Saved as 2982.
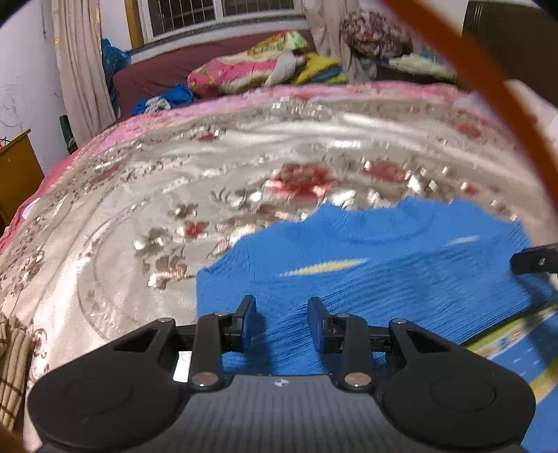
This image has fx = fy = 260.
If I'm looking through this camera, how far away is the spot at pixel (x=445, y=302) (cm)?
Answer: 16.0 cm
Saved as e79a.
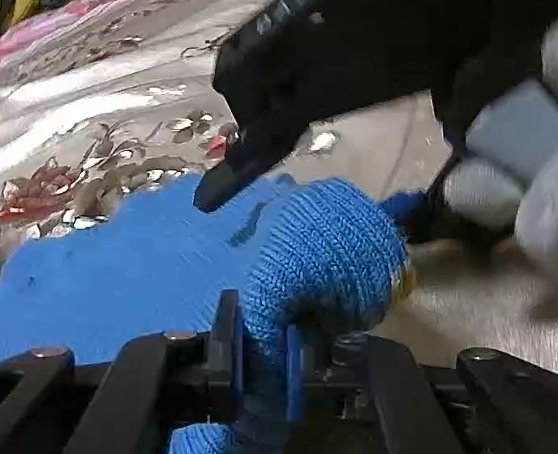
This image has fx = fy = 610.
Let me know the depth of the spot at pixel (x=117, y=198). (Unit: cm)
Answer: 38.9 cm
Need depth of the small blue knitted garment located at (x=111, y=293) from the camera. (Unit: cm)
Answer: 28.4 cm
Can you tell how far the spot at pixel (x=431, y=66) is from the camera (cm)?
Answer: 16.9 cm
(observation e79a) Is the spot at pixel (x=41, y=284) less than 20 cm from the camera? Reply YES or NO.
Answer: NO
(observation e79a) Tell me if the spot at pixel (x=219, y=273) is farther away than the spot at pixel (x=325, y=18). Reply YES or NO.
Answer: YES
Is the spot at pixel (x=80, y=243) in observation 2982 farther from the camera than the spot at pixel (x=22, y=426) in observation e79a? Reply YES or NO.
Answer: YES
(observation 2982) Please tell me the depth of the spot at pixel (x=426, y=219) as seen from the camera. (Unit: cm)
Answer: 25.5 cm
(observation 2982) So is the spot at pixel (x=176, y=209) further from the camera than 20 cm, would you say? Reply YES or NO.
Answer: YES
